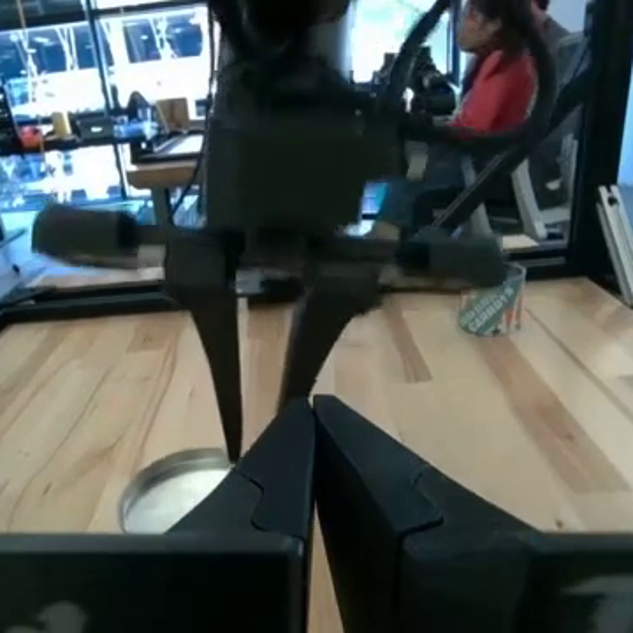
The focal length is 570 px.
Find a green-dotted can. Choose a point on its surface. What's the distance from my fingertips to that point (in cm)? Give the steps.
Where the fingertips would meet: at (308, 421), depth ≈ 11.0 cm
Green-dotted can: at (489, 306), depth ≈ 56.3 cm
Ahead = object depth - fingertip depth = 56.3 - 11.0 = 45.3 cm
Right of the fingertips ≈ 22.2 cm
Down from the fingertips ≈ -3.4 cm
Distance = √(ahead² + right² + down²) = √(45.3² + 22.2² + (-3.4)²) = 50.6 cm
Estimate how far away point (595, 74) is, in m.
0.601
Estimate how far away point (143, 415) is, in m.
0.502
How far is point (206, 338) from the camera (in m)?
0.223
